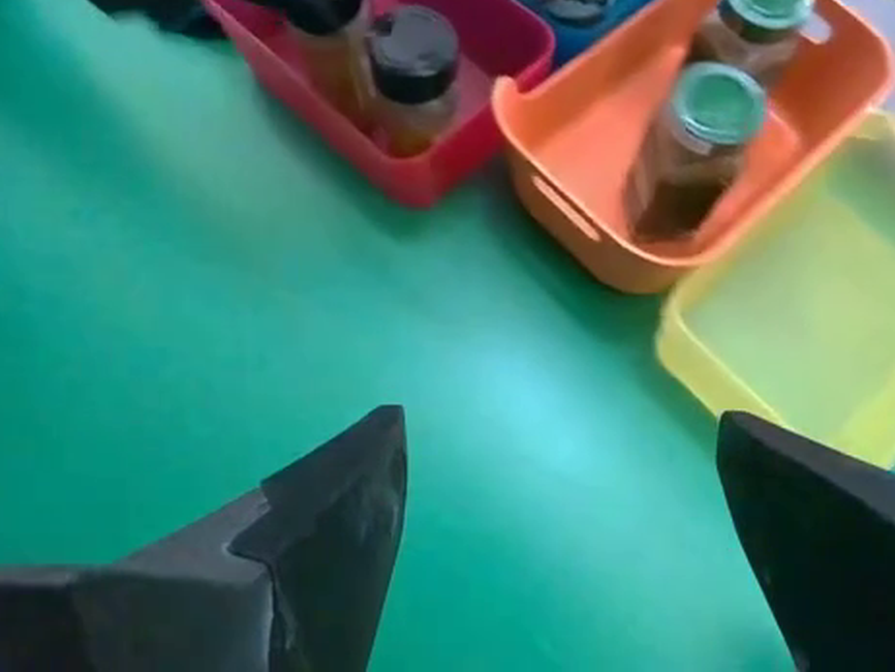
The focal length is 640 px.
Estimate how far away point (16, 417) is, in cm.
34.1
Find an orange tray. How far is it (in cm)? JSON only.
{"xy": [574, 121], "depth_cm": 40.5}
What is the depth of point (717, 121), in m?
0.29
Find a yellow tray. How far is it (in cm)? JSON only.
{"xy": [830, 332], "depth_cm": 37.1}
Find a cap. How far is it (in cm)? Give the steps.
Position in the image: (411, 39)
Opposite edges: (369, 55), (458, 55)
Span in the image = 458 - 369 = 89 px
Actual span ≈ 4.2 cm
Distance from the camera = focal length · actual span / span in the image = 640 · 4.2 / 89 = 30.2 cm
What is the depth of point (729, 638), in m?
0.32
